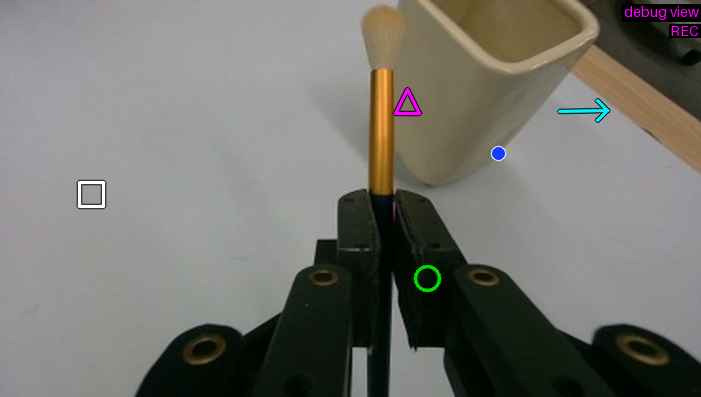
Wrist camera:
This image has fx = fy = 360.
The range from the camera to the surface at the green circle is 0.069 m.
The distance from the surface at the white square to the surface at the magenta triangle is 0.197 m.
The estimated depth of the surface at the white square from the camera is 0.215 m.
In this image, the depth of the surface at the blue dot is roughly 0.268 m.
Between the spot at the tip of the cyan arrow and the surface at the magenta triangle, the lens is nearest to the surface at the magenta triangle.
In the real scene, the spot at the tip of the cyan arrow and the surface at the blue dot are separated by 0.124 m, point to point.
